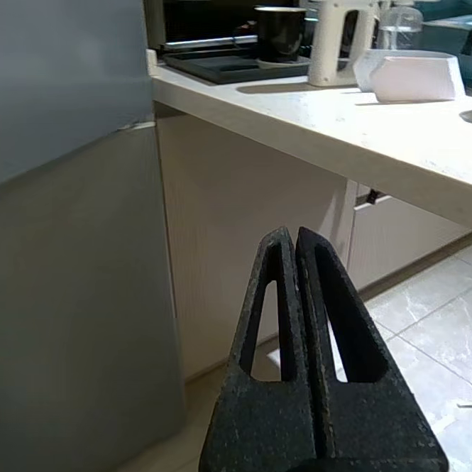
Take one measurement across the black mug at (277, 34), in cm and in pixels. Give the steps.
Real size ≈ 8.1 cm
Edges: (258, 34), (303, 34)
Size in the image = 303 − 258 = 45 px
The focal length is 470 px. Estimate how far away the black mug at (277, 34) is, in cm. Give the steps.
Depth = focal length × real size / size in the image = 470 × 8.1 / 45 = 84.6 cm
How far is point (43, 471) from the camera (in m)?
0.94
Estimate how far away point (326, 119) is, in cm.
58.5
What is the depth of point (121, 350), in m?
0.93
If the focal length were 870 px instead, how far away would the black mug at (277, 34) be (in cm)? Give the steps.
Depth = focal length × real size / size in the image = 870 × 8.1 / 45 = 156.6 cm
